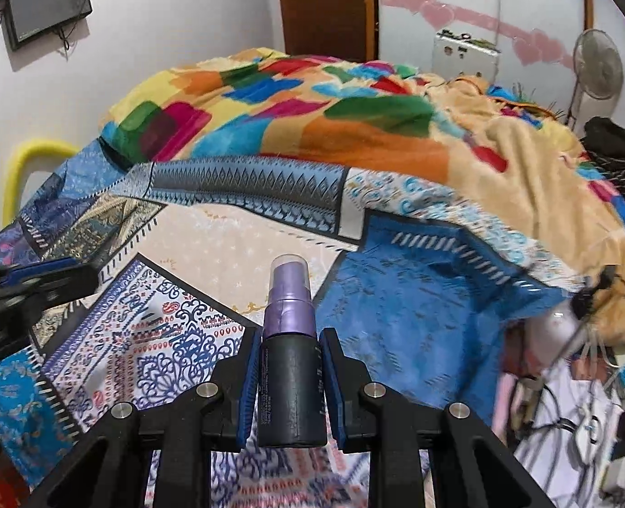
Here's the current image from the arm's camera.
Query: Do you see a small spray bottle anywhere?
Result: Yep.
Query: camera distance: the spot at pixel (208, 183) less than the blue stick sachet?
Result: I don't see the blue stick sachet anywhere in the frame.
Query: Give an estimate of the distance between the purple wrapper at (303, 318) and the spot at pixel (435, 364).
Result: I can't answer that: there isn't a purple wrapper in the photo.
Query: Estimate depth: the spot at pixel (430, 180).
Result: About 27.5 centimetres.
